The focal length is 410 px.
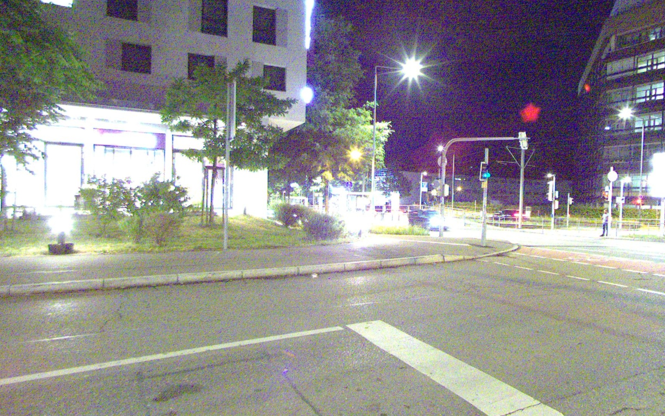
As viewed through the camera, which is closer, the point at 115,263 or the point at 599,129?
the point at 115,263

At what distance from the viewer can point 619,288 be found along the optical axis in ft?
23.5

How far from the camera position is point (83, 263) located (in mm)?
7310

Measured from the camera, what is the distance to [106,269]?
6.99 m

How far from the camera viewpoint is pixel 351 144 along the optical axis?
29861mm

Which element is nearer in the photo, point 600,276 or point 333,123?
point 600,276

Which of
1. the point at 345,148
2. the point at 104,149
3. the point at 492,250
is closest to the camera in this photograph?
the point at 492,250

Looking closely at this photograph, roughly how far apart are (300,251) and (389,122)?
24831 millimetres

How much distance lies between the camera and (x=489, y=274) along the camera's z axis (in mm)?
8241

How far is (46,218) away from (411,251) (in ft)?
38.8

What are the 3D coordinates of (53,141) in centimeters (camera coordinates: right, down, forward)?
(-1204, -275, 1831)

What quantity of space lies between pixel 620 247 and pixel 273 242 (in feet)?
41.6

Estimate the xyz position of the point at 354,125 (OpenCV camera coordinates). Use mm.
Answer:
(1571, -5544, 28875)

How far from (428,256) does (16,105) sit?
34.3ft

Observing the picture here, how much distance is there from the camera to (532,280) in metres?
7.69

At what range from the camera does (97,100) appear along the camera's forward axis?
1619 cm

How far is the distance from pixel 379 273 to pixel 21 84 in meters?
9.57

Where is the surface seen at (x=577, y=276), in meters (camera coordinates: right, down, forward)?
(5.04, 1.35, 8.24)

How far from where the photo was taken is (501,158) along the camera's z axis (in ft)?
121

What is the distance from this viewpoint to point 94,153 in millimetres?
19204

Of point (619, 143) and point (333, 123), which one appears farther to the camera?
point (619, 143)

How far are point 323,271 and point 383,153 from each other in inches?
1044

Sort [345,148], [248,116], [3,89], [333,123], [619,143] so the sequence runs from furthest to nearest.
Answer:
[619,143]
[333,123]
[345,148]
[248,116]
[3,89]
